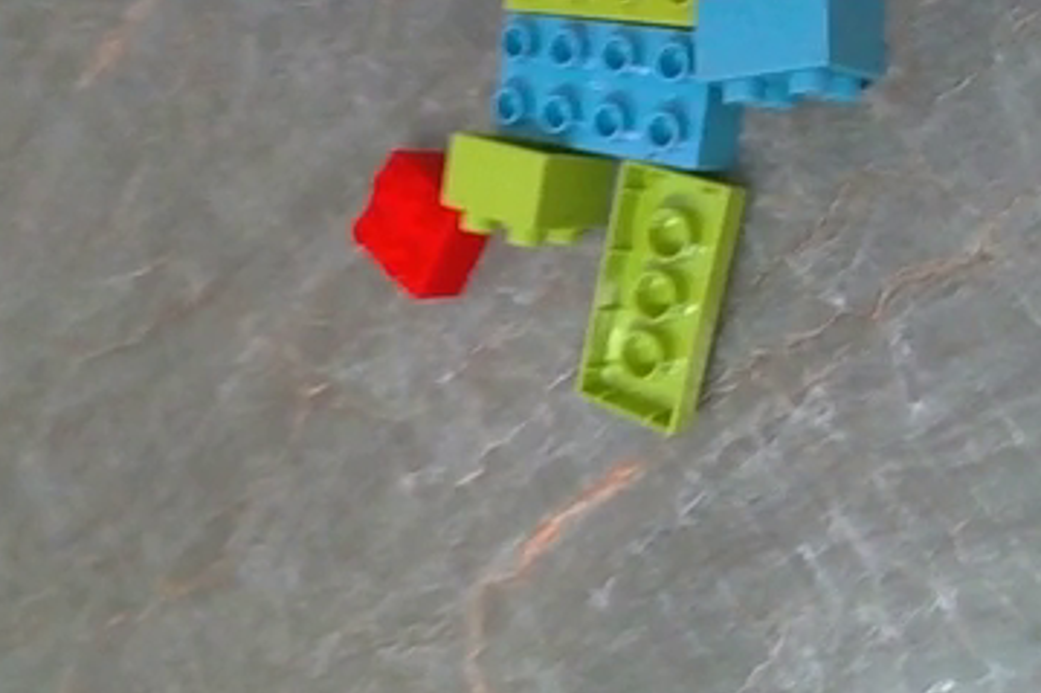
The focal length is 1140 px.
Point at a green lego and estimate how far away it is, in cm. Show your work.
Position in the image: (674, 227)
Opposite edges: (630, 415), (685, 175)
Apparent size = √((685 − 630)² + (415 − 175)²) = 246 px
Actual size ≈ 6.3 cm
Distance from the camera = focal length × actual size ÷ apparent size = 1140 × 6.3 ÷ 246 = 29.2 cm
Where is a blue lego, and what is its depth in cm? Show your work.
Position in the image: (795, 39)
Opposite edges: (700, 40), (885, 40)
Apparent size = 885 − 700 = 185 px
Actual size ≈ 4.2 cm
Distance from the camera = focal length × actual size ÷ apparent size = 1140 × 4.2 ÷ 185 = 25.9 cm
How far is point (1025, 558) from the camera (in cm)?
25.4
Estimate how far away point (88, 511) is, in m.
0.474
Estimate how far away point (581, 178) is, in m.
0.291
